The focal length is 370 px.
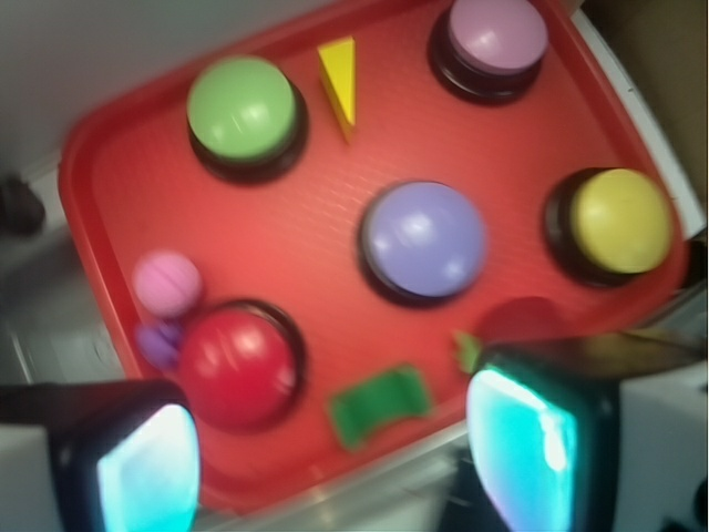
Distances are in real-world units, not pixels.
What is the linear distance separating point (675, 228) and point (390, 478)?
27.9 cm

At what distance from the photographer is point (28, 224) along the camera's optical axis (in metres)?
0.255

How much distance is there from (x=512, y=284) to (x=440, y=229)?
0.236ft

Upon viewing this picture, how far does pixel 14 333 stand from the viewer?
0.255 m

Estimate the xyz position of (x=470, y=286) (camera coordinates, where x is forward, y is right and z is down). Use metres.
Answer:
(0.256, 0.094, 0.011)

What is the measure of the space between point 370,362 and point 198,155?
0.630 feet

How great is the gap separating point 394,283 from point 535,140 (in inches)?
6.21

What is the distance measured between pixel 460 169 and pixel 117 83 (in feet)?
0.851

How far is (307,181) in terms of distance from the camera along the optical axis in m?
0.264

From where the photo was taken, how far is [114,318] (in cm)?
24.0

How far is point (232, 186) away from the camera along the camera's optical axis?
26.3cm

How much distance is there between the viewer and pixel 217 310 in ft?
0.739

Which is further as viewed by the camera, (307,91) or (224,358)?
(307,91)

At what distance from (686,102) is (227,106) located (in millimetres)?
374

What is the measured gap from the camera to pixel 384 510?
0.236 meters

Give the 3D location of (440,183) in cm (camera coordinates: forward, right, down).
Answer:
(26.4, 7.5, -6.4)

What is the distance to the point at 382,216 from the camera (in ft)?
0.781

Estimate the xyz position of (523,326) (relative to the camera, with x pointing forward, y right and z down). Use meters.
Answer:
(0.228, 0.118, 0.035)

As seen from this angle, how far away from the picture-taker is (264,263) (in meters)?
0.257
